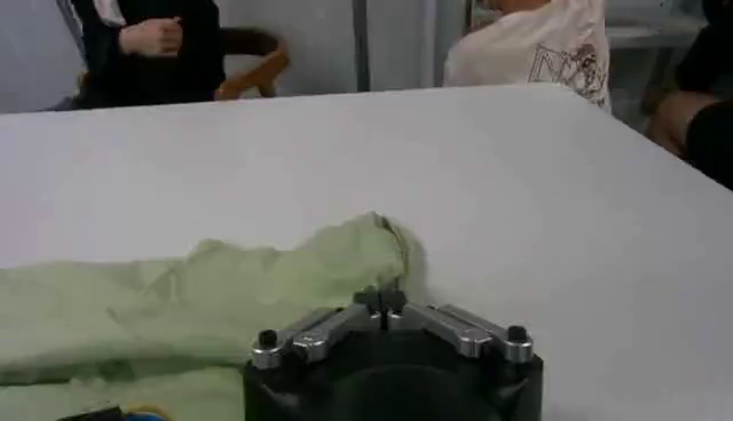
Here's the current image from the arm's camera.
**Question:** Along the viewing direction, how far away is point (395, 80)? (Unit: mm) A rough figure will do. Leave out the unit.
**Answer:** 1846

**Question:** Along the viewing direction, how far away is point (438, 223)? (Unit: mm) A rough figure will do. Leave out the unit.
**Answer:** 336

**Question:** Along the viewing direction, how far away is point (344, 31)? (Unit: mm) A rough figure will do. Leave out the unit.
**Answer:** 1716

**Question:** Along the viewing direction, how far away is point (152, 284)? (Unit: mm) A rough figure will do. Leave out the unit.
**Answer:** 285

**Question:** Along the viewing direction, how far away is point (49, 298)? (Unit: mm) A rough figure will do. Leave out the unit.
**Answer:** 277

